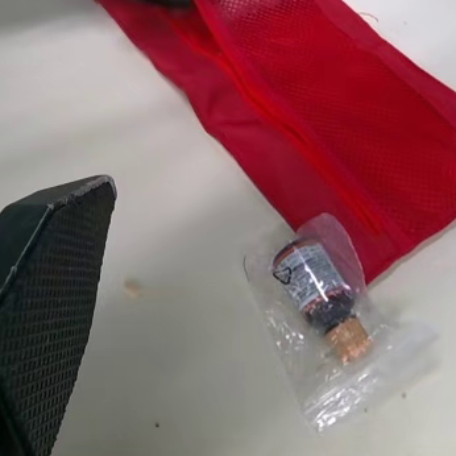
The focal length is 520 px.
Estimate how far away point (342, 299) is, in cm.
26.2
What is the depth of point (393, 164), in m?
0.332
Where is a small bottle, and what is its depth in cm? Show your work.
Pixel: (318, 290)
Opposite edges: (287, 245), (365, 353)
Apparent span = sqrt((365 - 287)^2 + (353 - 245)^2) = 133 px
Physical span: about 6.4 cm
Depth = focal length * physical span / apparent span = 520 * 6.4 / 133 = 25.0 cm
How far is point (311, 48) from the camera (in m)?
0.393
